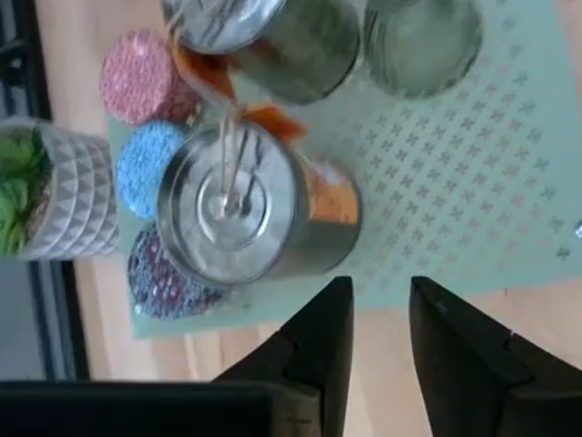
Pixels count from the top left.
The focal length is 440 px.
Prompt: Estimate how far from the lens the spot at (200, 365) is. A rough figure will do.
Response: 19 inches.

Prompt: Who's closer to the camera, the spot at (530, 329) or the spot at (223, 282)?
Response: The spot at (223, 282).

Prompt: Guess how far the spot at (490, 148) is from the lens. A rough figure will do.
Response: 9 inches.

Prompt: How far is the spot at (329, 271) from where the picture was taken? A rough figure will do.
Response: 11 inches.

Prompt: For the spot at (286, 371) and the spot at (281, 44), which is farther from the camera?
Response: The spot at (281, 44).

